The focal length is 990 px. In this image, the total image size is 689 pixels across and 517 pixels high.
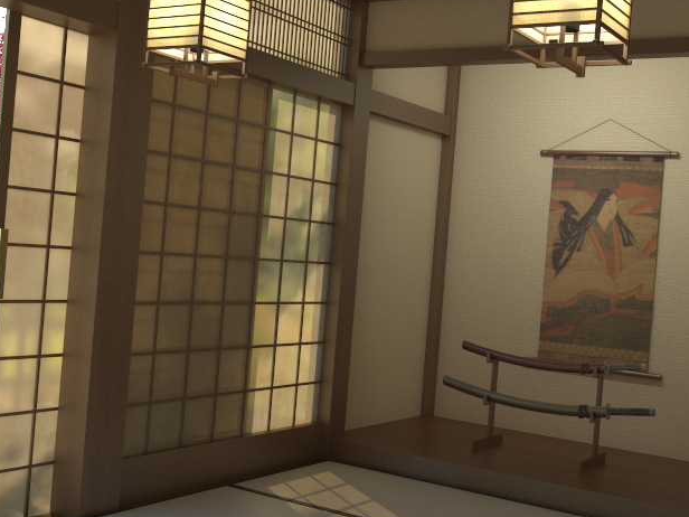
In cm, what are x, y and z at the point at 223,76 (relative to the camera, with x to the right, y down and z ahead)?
(-37, -56, 304)

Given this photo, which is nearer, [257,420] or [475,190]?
[257,420]

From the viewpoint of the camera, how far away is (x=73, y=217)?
4.61 meters

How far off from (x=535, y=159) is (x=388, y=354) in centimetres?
174

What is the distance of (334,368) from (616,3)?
4203 mm

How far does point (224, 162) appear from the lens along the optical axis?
533 cm

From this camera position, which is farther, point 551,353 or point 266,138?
point 551,353

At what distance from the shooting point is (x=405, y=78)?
22.6 feet

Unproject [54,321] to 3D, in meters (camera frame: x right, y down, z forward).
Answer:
(-1.34, 0.29, 4.57)

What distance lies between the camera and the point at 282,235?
19.1ft

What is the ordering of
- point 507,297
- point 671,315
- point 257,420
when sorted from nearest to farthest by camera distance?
1. point 257,420
2. point 671,315
3. point 507,297

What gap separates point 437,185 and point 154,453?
10.8 feet

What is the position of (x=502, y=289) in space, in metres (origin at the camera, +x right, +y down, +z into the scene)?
(1.14, 0.22, 7.18)

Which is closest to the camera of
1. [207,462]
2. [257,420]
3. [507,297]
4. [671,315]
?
[207,462]

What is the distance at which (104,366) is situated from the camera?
4576mm

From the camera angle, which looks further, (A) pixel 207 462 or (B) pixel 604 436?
(B) pixel 604 436

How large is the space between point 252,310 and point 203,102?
1223 millimetres

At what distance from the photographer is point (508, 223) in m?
7.17

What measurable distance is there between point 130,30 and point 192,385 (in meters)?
1.87

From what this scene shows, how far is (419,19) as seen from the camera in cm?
607

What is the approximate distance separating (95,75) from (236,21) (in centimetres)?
181

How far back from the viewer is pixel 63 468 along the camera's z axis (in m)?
4.57

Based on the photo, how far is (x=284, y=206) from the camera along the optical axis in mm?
5825
